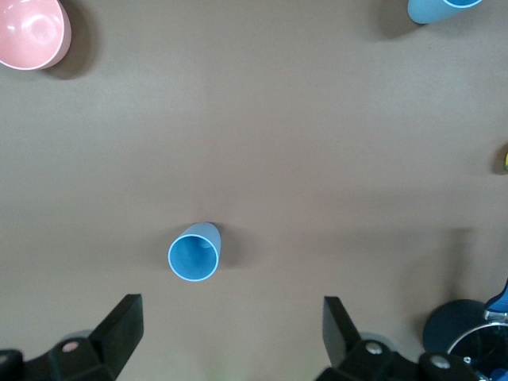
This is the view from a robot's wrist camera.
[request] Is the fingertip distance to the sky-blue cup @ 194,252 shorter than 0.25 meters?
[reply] No.
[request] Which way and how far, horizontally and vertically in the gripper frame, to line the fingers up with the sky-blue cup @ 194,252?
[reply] Left: 0.094 meters and down: 0.092 meters.
